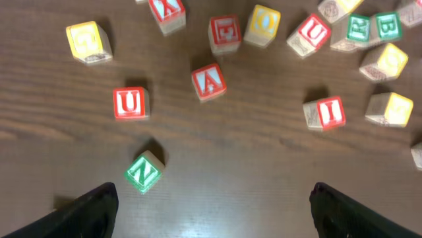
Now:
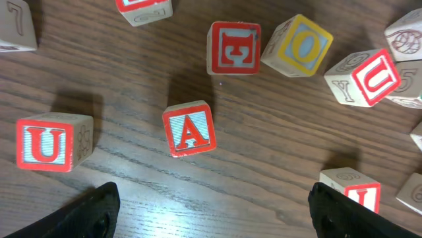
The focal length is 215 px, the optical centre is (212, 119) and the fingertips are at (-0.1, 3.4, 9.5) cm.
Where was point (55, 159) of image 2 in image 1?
[135, 109]
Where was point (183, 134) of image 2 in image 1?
[205, 82]
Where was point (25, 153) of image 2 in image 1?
[118, 108]
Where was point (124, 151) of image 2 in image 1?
[169, 111]
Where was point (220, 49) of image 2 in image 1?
[217, 31]
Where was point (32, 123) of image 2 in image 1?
[121, 90]
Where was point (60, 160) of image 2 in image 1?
[138, 110]
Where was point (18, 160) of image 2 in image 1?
[115, 113]
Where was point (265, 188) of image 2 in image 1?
[267, 122]
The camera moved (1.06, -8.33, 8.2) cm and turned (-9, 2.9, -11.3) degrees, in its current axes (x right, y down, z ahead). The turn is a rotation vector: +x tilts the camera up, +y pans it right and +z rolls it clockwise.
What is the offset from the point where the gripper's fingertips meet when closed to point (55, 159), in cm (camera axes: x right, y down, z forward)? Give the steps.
Match in image 1: (135, 109)
Lens distortion: small
Without the rotation = (135, 109) rotated by (9, -2.9, 11.3) degrees = (127, 57)
Disparity in y = 57 − 159 = -102 px
Pixels from centre = 57 − 119 = -62 px
Depth = (focal length × move down − pixels from centre × move ahead) / disparity = (215 × (-8.33) − (-62) × 8.2) / (-102) = (-1790.95 − (-508.4)) / (-102) = -1282.55 / (-102) = 12.6 cm
Right of the camera ≈ -9.4 cm
Down from the camera ≈ 2.4 cm
Offset = (right, down, depth) − fingertips = (-9.4, 2.4, 12.6) − (-0.1, 3.4, 9.5) = (-9.3, -1.0, 3.1) cm
Between the fingers? no
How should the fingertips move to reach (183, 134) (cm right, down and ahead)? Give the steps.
Match in image 1: (205, 82)
Lens distortion: small
Without the rotation = (205, 82) rotated by (9, -2.9, 11.3) degrees = (205, 44)
Disparity in y = 44 − 134 = -90 px
Pixels from centre = 44 − 119 = -75 px
Depth = (focal length × move down − pixels from centre × move ahead) / disparity = (215 × (-8.33) − (-75) × 8.2) / (-90) = (-1790.95 − (-615)) / (-90) = -1175.95 / (-90) = 13.1 cm
Right of the camera = (x − centre x) × depth / focal length = (183 − 212) × 13.1 / 215 = -1.8 cm
Down from the camera = (y − centre y) × depth / focal length = (134 − 119) × 13.1 / 215 = 0.9 cm
Offset = (right, down, depth) − fingertips = (-1.8, 0.9, 13.1) − (-0.1, 3.4, 9.5) = (-1.7, -2.5, 3.6) cm
Between the fingers? no
